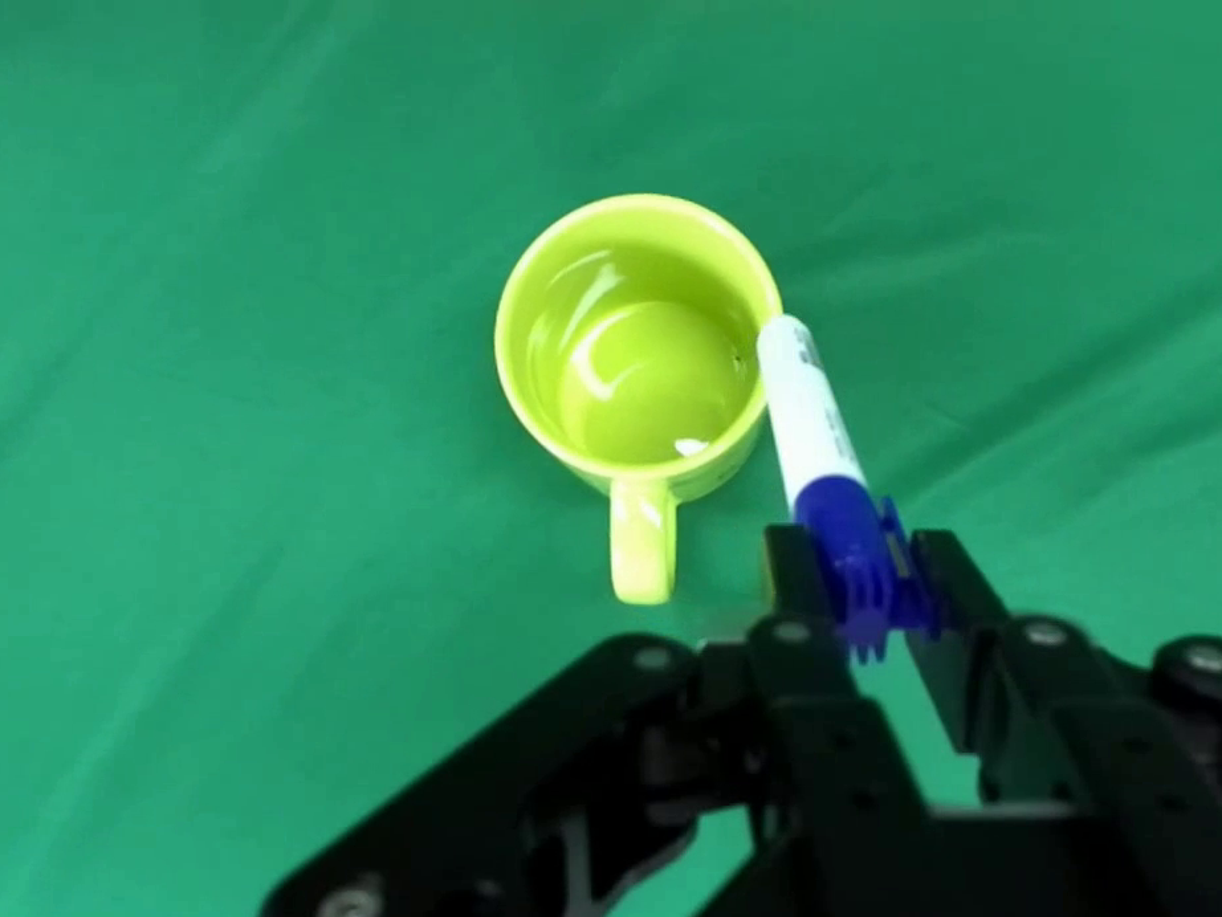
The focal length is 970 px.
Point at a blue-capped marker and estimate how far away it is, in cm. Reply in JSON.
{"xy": [854, 532], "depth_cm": 16.6}
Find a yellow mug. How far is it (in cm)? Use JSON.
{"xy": [642, 296], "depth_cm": 36.7}
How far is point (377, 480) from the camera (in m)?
0.381
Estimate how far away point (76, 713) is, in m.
0.373
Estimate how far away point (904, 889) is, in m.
0.075
